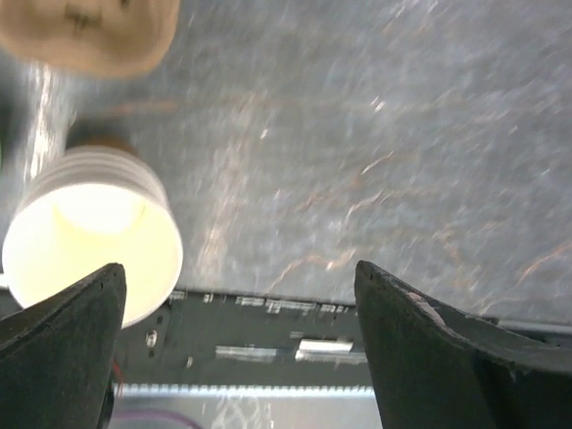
I want to know how far point (402, 189) is from the camera. Answer in inches. Tell me briefly. -> Along the camera's viewing axis, point (402, 189) is 17.3 in out.
From this vantage point, how far off is point (365, 172) (inches)? Tell me briefly. -> From where the picture was taken, point (365, 172) is about 16.4 in away.
In this picture, how far from the camera is point (272, 111) (inches)? Tell me briefly. -> Point (272, 111) lies at roughly 14.1 in from the camera.
Point (401, 237) is it farther from camera than point (485, 33)? Yes or no? -> Yes
Does the camera see point (508, 119) at a greater distance than point (111, 139)? Yes or no? -> Yes
Measure the straight-line distance from point (365, 172) to point (272, 111). Answer in inches. Tell me briefly. -> The actual distance between point (365, 172) and point (272, 111) is close to 4.5 in.
From point (111, 139), how far is point (485, 33) (inches)? Tell me briefly. -> Measured point to point, point (111, 139) and point (485, 33) are 13.5 in apart.
